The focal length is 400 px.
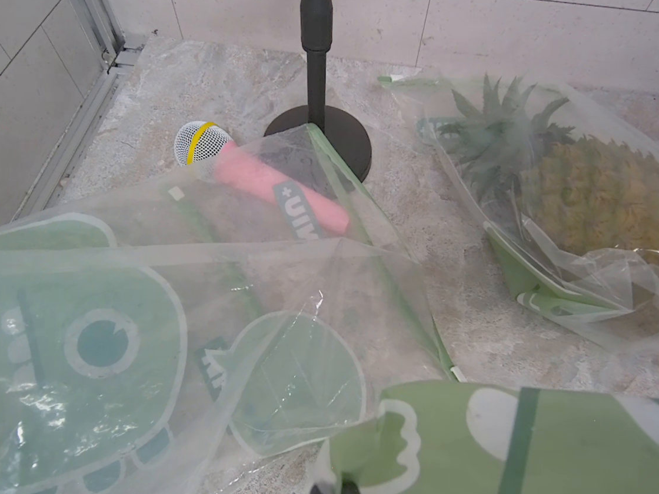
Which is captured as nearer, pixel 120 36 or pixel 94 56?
pixel 94 56

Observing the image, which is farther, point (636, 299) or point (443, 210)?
point (443, 210)

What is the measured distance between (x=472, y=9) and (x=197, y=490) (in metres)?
0.522

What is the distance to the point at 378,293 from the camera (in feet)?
1.081

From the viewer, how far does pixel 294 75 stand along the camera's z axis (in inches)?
18.65

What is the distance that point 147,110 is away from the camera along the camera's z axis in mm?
445

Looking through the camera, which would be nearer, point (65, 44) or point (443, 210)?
point (443, 210)

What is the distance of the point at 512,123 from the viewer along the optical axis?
338 millimetres

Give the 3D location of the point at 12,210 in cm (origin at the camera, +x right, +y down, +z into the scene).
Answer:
(-32.1, -3.3, 41.0)

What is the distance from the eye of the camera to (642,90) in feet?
1.615

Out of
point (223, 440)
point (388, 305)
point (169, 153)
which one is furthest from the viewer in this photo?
point (169, 153)

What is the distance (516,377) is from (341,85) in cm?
34.5

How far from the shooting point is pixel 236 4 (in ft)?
1.591

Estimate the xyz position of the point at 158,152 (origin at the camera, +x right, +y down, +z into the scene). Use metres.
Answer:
(-0.174, -0.088, 0.413)

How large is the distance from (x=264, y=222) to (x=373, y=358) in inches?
5.68

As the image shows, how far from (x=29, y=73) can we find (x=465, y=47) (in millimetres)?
476

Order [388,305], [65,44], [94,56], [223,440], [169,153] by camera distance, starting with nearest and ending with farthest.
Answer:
[223,440] < [388,305] < [169,153] < [65,44] < [94,56]

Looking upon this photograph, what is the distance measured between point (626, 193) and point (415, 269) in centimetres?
15.8

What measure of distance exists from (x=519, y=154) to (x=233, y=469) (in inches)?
12.10

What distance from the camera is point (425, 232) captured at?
366 mm

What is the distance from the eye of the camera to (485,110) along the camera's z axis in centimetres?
36.0

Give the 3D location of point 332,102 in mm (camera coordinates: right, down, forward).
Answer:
(3, -151, 455)

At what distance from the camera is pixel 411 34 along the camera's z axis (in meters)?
0.490
